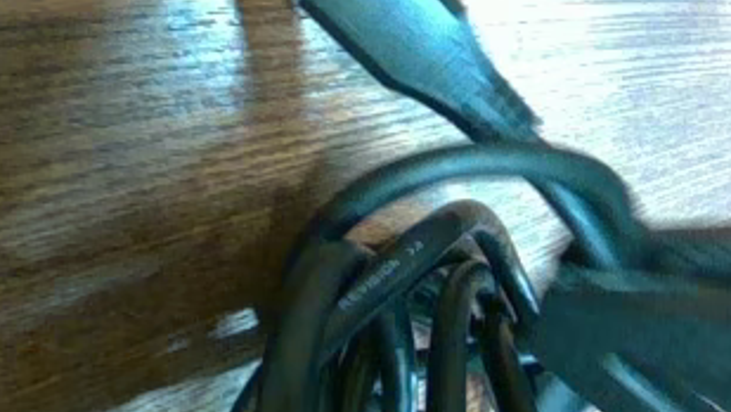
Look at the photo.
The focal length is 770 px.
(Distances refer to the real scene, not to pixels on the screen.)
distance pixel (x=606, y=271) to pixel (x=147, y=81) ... 8.4 cm
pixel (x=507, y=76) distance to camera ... 16.4 cm
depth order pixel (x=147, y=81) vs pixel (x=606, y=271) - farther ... Pixel (x=606, y=271)
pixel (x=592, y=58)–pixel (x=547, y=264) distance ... 5.0 cm
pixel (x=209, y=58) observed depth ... 10.3 cm
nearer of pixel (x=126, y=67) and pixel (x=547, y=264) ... Pixel (x=126, y=67)
